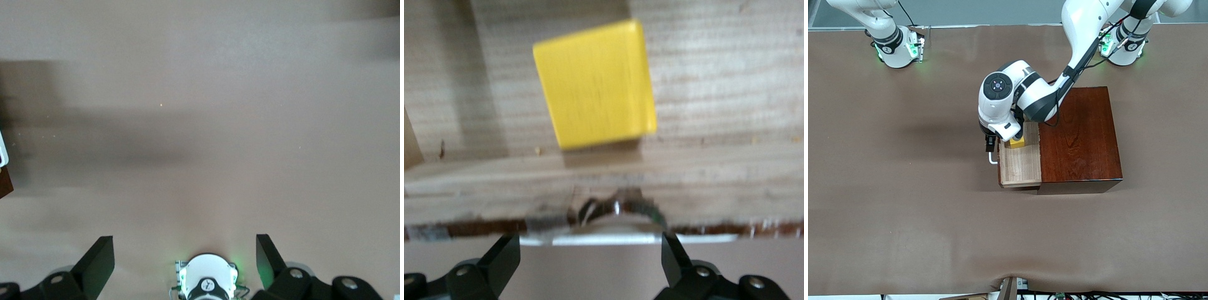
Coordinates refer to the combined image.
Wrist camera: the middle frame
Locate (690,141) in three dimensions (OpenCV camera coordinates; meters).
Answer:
(0.073, -0.010, 0.209)

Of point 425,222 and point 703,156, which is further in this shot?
point 703,156

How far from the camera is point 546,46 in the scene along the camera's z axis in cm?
14.0

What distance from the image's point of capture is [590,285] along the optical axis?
1.138 ft

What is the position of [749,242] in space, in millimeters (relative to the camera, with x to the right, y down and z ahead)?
(179, 112, 300)

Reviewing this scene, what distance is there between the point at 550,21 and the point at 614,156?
117mm

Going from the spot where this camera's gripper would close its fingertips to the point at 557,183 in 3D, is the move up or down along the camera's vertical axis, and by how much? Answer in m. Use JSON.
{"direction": "up", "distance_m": 0.042}

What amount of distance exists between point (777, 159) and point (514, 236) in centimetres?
18.7

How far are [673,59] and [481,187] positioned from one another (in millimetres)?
171

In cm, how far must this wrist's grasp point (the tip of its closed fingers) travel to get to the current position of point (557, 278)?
22.1

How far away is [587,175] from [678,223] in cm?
7.4

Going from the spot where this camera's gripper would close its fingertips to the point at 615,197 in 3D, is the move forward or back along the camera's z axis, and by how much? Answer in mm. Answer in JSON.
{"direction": "back", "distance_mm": 28}

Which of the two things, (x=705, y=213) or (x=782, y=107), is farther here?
(x=782, y=107)

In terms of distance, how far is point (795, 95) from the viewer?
0.195 metres

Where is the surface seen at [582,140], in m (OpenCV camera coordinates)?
(-0.015, -0.008, 0.156)

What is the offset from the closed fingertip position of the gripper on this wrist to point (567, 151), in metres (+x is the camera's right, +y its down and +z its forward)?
(-0.024, -0.064, 0.053)

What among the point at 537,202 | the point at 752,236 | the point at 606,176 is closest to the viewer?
the point at 752,236

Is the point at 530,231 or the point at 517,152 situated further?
the point at 517,152

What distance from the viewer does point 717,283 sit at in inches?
3.97

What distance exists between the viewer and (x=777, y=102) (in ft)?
0.647

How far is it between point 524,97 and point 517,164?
57 mm

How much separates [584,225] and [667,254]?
5.1 centimetres

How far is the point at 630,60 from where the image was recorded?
0.459 feet

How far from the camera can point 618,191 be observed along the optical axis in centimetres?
14.3

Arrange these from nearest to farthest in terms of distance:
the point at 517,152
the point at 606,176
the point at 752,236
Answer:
the point at 752,236 < the point at 606,176 < the point at 517,152

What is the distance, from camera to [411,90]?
0.679 ft

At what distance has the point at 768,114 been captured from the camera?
20.0 cm
